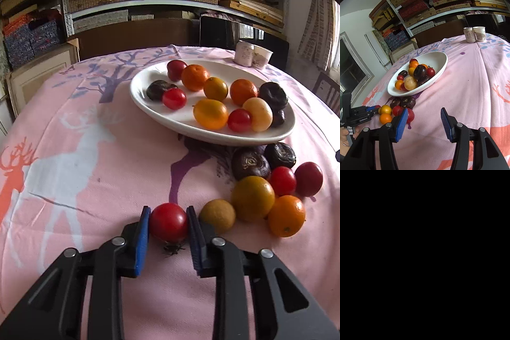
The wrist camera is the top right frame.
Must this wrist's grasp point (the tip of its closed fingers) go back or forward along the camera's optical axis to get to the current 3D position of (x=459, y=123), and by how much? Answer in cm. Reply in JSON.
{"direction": "back", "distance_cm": 5.3}

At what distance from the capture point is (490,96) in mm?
122

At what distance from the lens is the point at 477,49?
0.273 m

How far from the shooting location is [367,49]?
1.104 m

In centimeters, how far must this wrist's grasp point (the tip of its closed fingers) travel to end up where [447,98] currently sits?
7.3

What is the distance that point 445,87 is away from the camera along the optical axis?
206 mm

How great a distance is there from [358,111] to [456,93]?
0.326m

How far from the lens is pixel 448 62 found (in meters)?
0.294

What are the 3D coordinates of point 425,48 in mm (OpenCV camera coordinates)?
(3, -296, 602)

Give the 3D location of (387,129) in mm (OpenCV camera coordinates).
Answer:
(-38, 44, 64)

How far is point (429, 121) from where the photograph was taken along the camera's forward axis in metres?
0.154

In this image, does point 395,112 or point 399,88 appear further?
point 399,88

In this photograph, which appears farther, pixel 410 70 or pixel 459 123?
pixel 410 70

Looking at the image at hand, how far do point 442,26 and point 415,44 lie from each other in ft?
1.780

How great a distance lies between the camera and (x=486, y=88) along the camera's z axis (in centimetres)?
14.0

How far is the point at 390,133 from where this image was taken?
6.4cm

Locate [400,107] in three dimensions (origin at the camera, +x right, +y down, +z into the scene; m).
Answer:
(-0.066, 0.059, 0.203)

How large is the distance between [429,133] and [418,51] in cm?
62.8

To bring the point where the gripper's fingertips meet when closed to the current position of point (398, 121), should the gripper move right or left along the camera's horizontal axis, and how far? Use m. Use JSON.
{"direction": "left", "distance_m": 0.031}

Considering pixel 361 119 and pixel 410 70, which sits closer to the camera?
pixel 361 119

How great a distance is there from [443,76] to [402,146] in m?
0.219

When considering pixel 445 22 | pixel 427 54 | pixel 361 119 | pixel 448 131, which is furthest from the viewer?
pixel 445 22

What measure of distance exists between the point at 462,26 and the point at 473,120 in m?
1.225

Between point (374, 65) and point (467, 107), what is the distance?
1573 mm

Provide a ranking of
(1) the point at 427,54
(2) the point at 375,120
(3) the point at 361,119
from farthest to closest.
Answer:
(1) the point at 427,54
(2) the point at 375,120
(3) the point at 361,119

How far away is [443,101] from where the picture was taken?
179mm

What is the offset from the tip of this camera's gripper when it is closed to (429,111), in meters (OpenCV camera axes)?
(0.010, 0.016, 0.049)
